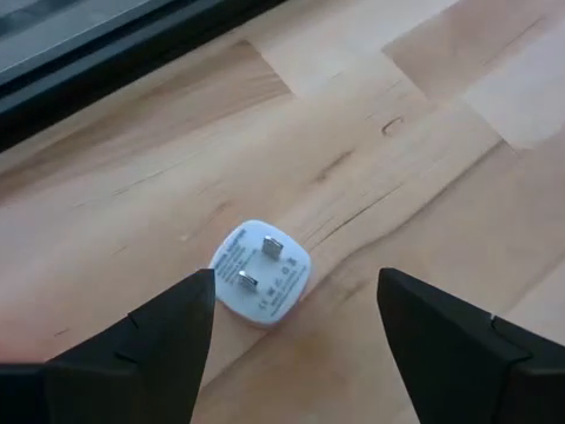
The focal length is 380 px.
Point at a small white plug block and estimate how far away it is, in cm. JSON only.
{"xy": [260, 273], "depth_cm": 11.9}
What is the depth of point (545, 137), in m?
0.185
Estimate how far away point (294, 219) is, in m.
0.164
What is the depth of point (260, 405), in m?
0.140
